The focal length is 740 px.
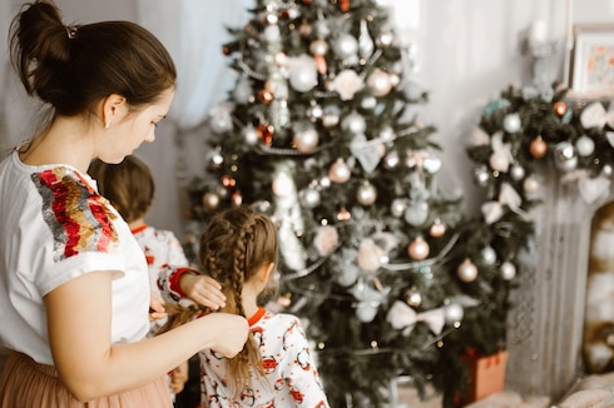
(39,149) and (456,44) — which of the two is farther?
(456,44)

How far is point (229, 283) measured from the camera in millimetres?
1775

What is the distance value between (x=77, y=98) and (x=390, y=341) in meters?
2.11

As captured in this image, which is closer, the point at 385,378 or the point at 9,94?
the point at 385,378

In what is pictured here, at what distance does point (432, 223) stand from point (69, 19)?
2.77 metres

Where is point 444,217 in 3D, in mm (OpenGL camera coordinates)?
(561, -54, -3057)

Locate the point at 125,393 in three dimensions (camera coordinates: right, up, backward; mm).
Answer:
(-325, -341, -1320)

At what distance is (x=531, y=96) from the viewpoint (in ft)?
9.95

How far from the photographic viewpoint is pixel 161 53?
121 centimetres

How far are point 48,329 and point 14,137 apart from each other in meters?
4.59

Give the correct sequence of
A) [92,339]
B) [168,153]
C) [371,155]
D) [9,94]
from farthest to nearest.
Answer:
[9,94]
[168,153]
[371,155]
[92,339]

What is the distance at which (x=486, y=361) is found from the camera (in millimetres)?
3329

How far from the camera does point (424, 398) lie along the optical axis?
3.23 meters

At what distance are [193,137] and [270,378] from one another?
257cm

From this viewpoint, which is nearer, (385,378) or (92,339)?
(92,339)

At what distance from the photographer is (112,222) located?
3.86 feet

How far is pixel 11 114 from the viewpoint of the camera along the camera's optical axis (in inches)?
208

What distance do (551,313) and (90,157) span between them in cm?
261

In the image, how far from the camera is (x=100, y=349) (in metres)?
1.08

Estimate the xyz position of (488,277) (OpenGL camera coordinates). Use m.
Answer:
(0.76, -0.31, -3.14)

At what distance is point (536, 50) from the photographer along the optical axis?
10.4 ft

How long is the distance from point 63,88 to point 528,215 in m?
2.48

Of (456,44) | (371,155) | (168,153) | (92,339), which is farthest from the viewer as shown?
(168,153)
